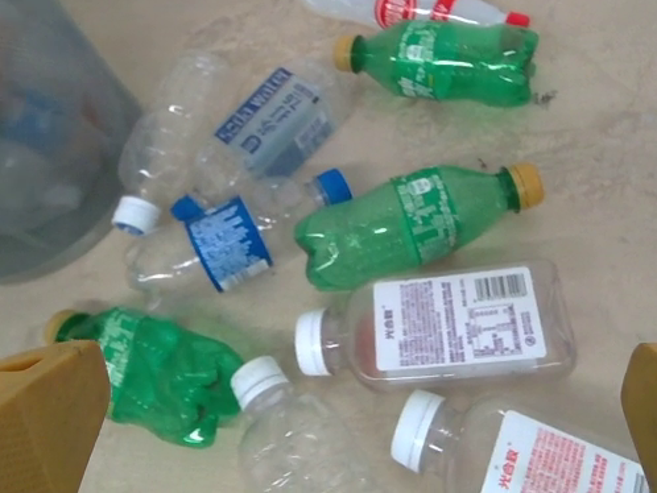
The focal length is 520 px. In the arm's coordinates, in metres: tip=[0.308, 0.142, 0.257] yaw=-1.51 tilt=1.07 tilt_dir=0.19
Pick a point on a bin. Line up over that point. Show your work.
Bin: pixel (8, 129)
Where the gripper would land: (461, 466)
Offset right in the image ≈ -0.265 m
Offset up in the image ≈ 0.188 m
Image right, in the arm's axes = (cos(yaw), sin(yaw)) = (cos(-1.51), sin(-1.51)) = (0.061, -0.998)
Image up, in the arm's axes = (-sin(yaw), cos(yaw)) = (0.998, 0.061)
Move = offset right × image right + offset up × image up = -0.265 × (0.061, -0.998) + 0.188 × (0.998, 0.061) = (0.171, 0.276) m
New position = tip + move = (0.308, 0.142) + (0.171, 0.276) = (0.479, 0.418) m
Distance to move = √(0.171² + 0.276²) = 0.325 m
Already lined up (within 0.02 m)? 0.325 ≥ 0.02, so no
